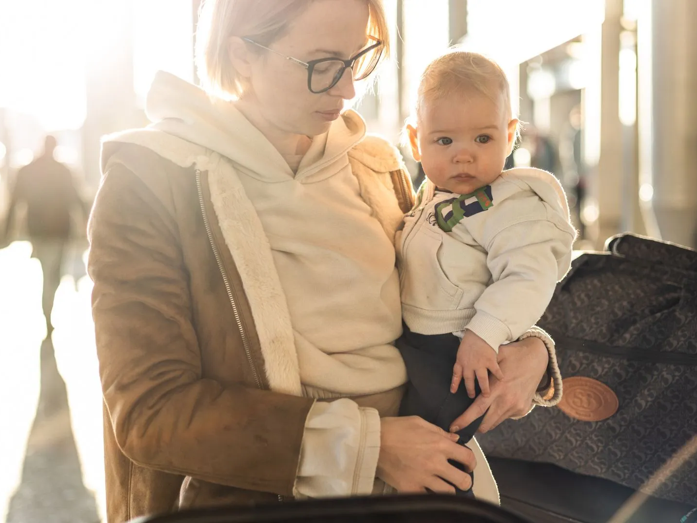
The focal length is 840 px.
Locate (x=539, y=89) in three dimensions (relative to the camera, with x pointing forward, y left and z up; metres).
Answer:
(23.20, -5.25, 4.71)

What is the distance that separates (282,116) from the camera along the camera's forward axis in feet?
4.21

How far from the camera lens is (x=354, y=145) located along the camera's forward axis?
55.6 inches

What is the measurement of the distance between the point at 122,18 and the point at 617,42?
290 inches

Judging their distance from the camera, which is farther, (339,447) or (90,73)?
(90,73)

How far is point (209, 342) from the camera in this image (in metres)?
1.15

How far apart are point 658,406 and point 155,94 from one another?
1.42 metres

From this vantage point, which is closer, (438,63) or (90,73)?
(438,63)

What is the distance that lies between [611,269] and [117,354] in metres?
1.43

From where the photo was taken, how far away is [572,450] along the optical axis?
211cm

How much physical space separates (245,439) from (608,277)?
4.32 ft

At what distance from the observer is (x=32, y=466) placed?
3.69m

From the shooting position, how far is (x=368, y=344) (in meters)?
1.27

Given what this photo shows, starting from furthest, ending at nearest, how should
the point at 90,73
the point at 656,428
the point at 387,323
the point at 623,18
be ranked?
1. the point at 90,73
2. the point at 623,18
3. the point at 656,428
4. the point at 387,323

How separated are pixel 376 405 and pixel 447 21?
248 inches

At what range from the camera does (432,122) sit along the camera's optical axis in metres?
1.43

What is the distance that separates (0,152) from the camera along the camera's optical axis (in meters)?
17.1

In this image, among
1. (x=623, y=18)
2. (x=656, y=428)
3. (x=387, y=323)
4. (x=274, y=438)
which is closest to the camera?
(x=274, y=438)

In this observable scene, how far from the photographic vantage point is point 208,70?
1.33m

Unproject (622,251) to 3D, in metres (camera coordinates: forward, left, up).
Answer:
(2.14, -0.69, 0.03)

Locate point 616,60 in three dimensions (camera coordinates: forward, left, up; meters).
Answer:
(6.21, -1.97, 1.48)

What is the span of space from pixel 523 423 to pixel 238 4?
53.3 inches
